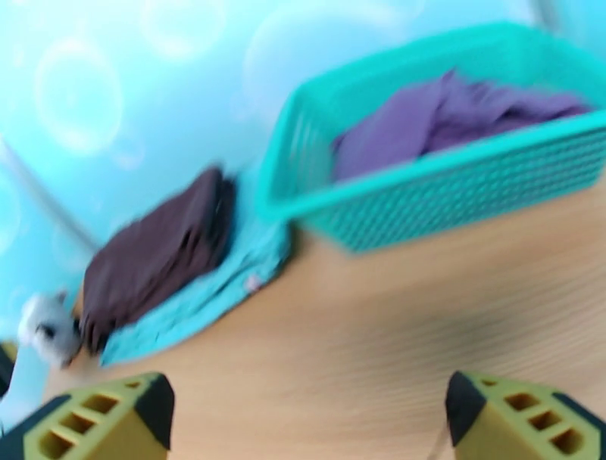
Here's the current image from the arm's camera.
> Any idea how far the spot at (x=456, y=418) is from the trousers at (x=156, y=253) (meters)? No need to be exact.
0.37 meters
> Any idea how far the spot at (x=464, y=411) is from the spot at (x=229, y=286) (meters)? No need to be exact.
0.27 meters
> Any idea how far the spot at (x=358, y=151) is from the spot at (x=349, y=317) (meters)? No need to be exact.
0.17 meters
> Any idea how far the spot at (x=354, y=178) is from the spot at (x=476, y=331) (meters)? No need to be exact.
0.18 meters
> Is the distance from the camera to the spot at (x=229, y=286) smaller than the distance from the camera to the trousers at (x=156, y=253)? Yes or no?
Yes
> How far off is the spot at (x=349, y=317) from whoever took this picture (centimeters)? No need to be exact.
About 26 centimeters.
